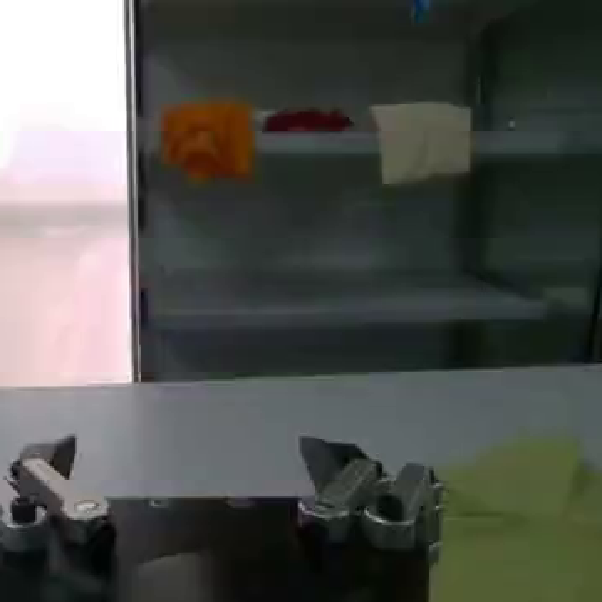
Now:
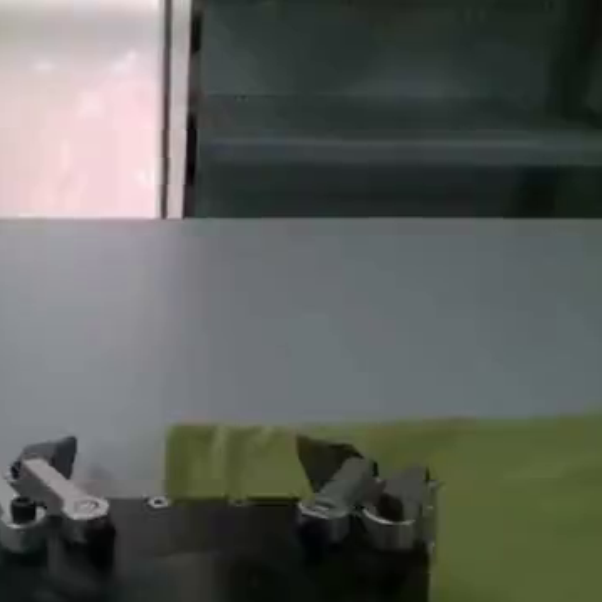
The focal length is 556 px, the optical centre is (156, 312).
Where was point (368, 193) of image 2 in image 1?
[316, 346]
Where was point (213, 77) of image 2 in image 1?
[173, 257]
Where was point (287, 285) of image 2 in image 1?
[177, 432]
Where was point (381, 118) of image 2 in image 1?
[312, 285]
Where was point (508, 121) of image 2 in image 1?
[420, 284]
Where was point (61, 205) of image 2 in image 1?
[47, 365]
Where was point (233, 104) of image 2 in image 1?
[190, 278]
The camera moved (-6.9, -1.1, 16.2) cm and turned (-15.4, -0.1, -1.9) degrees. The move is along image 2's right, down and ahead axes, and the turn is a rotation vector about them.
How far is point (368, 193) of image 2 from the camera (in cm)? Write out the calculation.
Same point in image 1: (316, 346)
Lens distortion: small
Corrected for the turn = (316, 346) rotated by (15.4, 0.1, 1.9) degrees = (321, 200)
Shift in x = 321 − 368 = -47 px
Pixels from centre = 321 − 156 = 165 px
Depth = (focal length × move right − pixels from centre × move ahead) ÷ shift = (556 × (-6.9) − 165 × 16.2) ÷ (-47) = (-3836.4 − 2673) ÷ (-47) = -6509.4 ÷ (-47) = 138.5 cm
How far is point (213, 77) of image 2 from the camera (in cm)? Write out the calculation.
Same point in image 1: (173, 257)
Lens distortion: small
Corrected for the turn = (173, 257) rotated by (15.4, 0.1, 1.9) degrees = (180, 99)
Shift in x = 180 − 213 = -33 px
Pixels from centre = 180 − 156 = 24 px
Depth = (focal length × move right − pixels from centre × move ahead) ÷ shift = (556 × (-6.9) − 24 × 16.2) ÷ (-33) = (-3836.4 − 388.8) ÷ (-33) = -4225.2 ÷ (-33) = 128.0 cm
